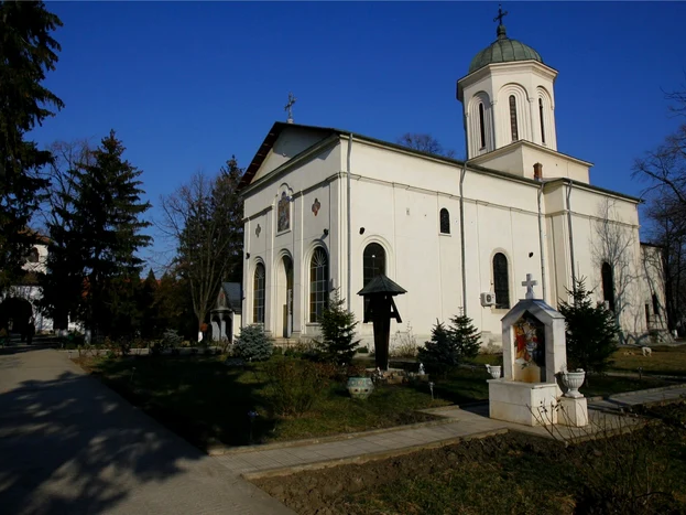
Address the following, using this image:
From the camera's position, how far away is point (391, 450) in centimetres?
612

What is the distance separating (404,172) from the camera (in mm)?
22526

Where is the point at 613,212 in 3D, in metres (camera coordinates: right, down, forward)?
(17.99, -3.00, 31.27)

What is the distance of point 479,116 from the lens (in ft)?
102

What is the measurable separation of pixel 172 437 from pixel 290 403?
218 centimetres

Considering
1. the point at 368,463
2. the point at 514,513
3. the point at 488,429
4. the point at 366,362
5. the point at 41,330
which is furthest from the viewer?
the point at 41,330

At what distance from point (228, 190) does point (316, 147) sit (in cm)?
2068

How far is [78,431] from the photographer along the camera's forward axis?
7.17 metres

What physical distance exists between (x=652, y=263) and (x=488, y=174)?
17833mm

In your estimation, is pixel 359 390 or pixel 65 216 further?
pixel 65 216

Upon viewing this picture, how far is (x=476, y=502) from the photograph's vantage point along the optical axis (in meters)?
4.52

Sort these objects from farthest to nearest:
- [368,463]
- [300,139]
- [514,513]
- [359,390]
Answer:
[300,139], [359,390], [368,463], [514,513]

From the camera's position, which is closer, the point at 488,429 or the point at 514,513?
the point at 514,513

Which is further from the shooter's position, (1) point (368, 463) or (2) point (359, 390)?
(2) point (359, 390)

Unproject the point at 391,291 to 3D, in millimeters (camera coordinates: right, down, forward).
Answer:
(1433, 1014, 13888)

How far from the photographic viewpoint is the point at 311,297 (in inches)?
876

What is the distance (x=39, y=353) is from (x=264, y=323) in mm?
10705

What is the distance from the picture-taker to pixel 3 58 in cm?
1818

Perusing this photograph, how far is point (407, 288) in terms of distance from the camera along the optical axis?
21667 mm

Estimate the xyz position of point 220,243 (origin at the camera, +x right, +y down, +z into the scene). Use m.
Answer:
(-10.32, -1.21, 39.24)

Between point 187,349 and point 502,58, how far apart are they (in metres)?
25.9

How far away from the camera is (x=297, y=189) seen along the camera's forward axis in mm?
23877

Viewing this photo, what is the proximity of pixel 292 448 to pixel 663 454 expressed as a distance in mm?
4857
